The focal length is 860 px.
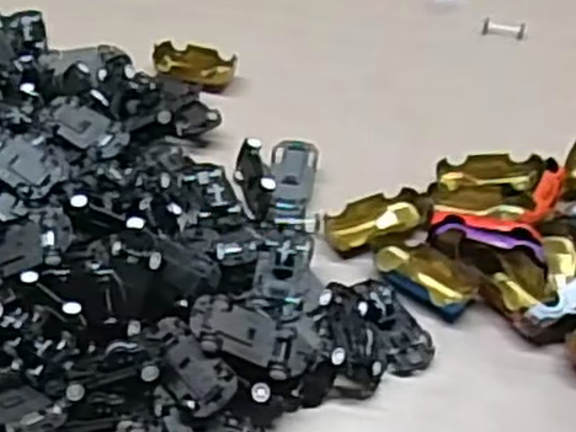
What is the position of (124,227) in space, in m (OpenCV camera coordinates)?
(-0.092, 0.007, 0.472)

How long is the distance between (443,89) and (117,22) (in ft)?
0.882

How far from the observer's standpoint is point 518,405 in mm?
472

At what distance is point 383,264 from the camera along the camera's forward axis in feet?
1.777

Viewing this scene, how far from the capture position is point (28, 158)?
526 millimetres

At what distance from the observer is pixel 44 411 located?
1.299ft

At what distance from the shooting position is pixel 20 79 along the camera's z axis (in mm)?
596

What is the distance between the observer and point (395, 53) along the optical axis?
0.734m

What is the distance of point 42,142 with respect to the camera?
1.812 feet

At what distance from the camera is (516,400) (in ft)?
1.558

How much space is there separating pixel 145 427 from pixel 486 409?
18.4cm

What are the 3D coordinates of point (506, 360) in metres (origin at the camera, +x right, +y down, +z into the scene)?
(0.119, 0.082, 0.493)

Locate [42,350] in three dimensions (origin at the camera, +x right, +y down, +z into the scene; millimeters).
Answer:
(-128, 69, 428)

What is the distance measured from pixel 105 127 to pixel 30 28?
0.159 meters

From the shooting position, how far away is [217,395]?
16.29 inches
